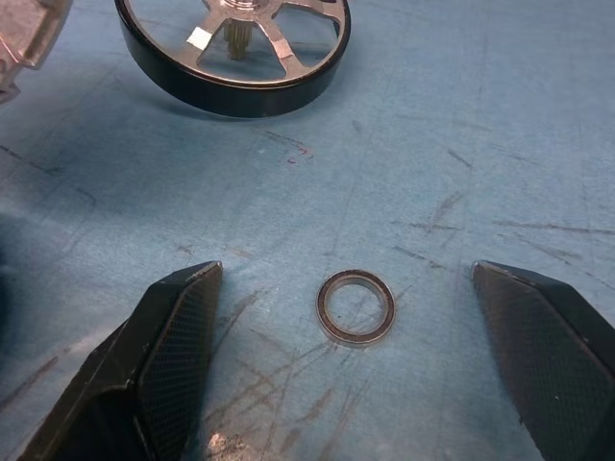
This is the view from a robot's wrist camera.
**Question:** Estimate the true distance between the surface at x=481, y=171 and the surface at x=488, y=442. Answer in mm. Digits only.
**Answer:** 84

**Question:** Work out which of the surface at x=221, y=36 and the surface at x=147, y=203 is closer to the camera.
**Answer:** surface at x=147, y=203

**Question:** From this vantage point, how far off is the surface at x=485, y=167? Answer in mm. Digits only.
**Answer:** 131

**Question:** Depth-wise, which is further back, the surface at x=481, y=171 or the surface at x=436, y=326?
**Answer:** surface at x=481, y=171

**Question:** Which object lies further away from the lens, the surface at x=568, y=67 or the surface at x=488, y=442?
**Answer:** surface at x=568, y=67

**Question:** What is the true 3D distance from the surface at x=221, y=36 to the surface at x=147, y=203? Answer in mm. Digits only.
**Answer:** 93

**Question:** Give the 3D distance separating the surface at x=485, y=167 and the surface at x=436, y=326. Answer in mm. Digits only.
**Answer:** 63

